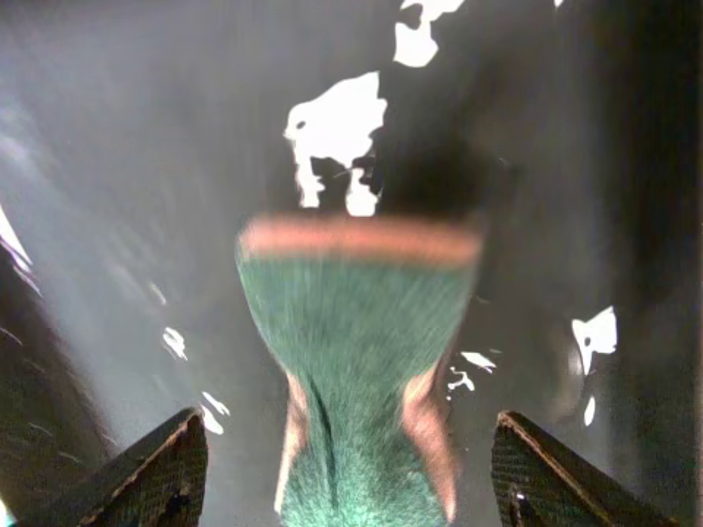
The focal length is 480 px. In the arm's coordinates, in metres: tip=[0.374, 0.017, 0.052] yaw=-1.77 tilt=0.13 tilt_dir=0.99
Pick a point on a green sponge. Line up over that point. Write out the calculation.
Green sponge: pixel (359, 352)
Spot straight below the gripper: (356, 379)
Offset right in the image ≈ 0.001 m
Offset up in the image ≈ 0.006 m
Image right, in the arm's axes = (cos(yaw), sin(yaw)) = (cos(-1.77), sin(-1.77)) = (-0.198, -0.980)
Image up, in the arm's axes = (-sin(yaw), cos(yaw)) = (0.980, -0.198)
Move = offset right × image right + offset up × image up = 0.001 × (-0.198, -0.980) + 0.006 × (0.980, -0.198) = (0.006, -0.002) m
Goal = tip + move = (0.374, 0.017) + (0.006, -0.002) = (0.380, 0.015) m
Distance to move = √(0.006² + (-0.002)²) = 0.006 m
Lined up before moving (within 0.02 m)? 0.006 < 0.02, so yes
